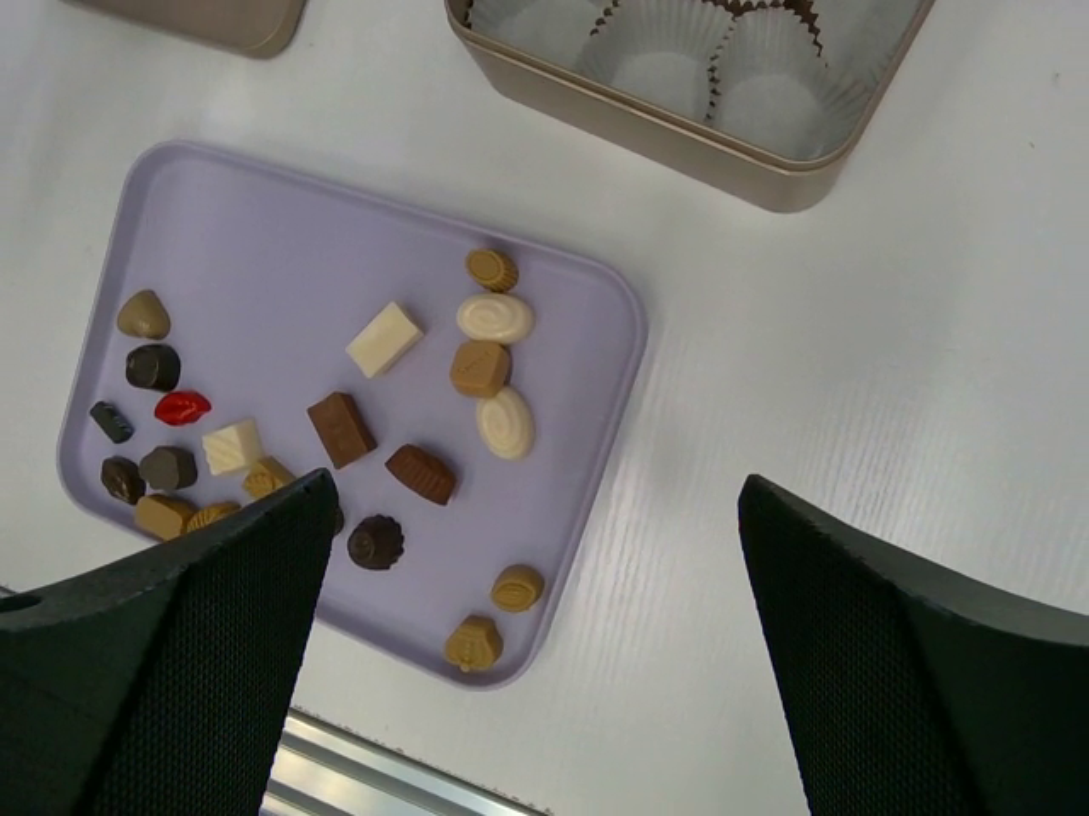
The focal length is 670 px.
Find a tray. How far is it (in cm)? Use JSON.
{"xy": [269, 262], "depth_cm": 36.6}
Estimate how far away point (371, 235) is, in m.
0.352
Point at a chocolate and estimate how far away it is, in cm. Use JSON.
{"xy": [153, 366], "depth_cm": 36.8}
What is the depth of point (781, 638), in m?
0.122
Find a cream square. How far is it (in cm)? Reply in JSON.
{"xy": [392, 332], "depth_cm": 33.2}
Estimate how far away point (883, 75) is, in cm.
24.5
